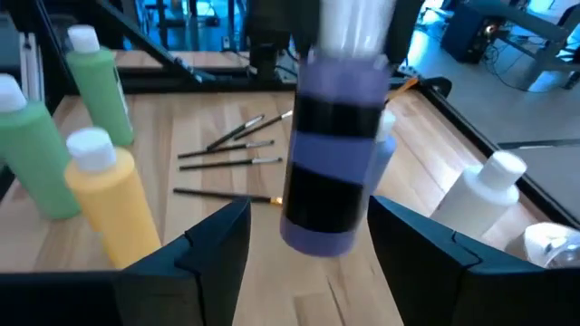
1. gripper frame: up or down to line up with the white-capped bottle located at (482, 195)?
Down
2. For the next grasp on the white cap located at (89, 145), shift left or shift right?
Left
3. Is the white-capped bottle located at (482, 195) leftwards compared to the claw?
No
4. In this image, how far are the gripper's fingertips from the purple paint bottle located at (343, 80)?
~48 millimeters
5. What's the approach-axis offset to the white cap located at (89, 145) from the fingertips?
~104 millimeters
